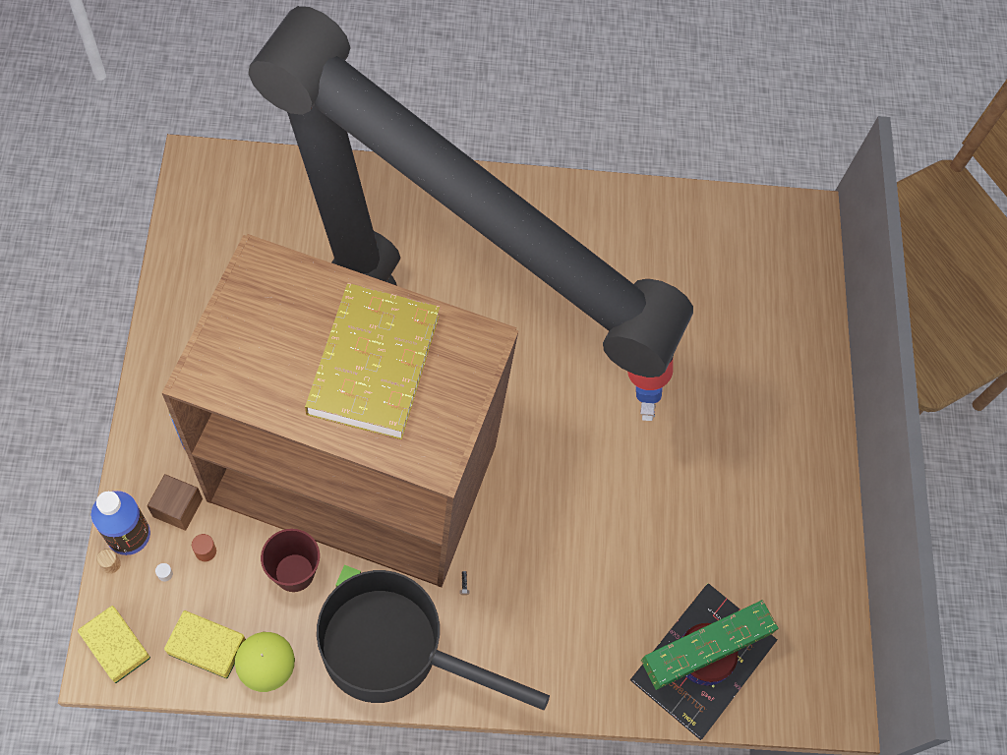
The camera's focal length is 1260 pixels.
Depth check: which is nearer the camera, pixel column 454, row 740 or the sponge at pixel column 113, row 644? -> the sponge at pixel column 113, row 644
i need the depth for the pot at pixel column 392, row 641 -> That's 6.0ft.
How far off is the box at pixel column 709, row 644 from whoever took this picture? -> Around 5.8ft.
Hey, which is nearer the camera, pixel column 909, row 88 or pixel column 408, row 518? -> Pixel column 408, row 518 is closer to the camera.
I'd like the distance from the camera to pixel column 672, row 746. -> It's 8.2ft away.
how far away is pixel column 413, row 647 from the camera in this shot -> 6.0ft.
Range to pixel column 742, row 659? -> It's 6.1ft away.
